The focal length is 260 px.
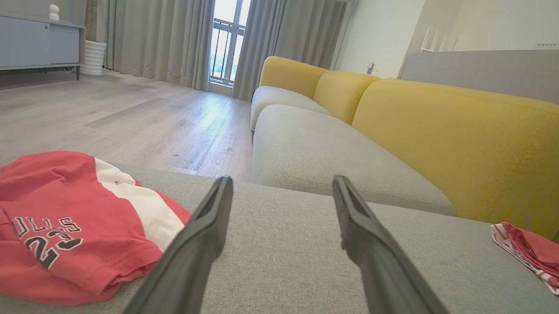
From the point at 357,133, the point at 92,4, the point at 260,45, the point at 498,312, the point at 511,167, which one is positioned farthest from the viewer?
the point at 260,45

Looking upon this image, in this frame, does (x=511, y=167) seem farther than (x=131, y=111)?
No

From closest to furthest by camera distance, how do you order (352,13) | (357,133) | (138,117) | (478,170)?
(478,170), (357,133), (138,117), (352,13)

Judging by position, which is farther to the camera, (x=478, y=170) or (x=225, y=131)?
(x=225, y=131)

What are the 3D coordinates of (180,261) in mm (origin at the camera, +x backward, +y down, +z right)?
(-67, 28, -26)

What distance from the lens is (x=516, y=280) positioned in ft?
1.101

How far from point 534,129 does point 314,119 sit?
32.82 inches

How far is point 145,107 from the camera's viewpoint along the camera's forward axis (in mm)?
2088

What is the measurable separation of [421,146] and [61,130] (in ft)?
5.746

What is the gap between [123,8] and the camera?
3145mm

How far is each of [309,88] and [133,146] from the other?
6.425ft

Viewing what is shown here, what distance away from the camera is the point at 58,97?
1800mm

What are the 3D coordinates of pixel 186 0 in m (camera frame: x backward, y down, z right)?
(-3.234, -1.985, -1.177)

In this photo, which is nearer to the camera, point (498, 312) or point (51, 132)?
point (498, 312)

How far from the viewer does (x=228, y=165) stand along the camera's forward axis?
4.691 feet

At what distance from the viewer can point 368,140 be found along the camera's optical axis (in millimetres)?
1193

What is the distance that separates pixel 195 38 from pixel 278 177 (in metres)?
3.324

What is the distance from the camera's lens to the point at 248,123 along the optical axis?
242.5cm

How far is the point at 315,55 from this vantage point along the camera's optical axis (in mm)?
3603

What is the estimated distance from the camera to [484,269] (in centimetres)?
34.2

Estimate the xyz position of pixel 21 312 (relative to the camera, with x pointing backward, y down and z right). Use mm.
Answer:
(-167, 111, -183)

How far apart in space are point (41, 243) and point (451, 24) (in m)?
2.350

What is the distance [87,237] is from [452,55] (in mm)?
1723
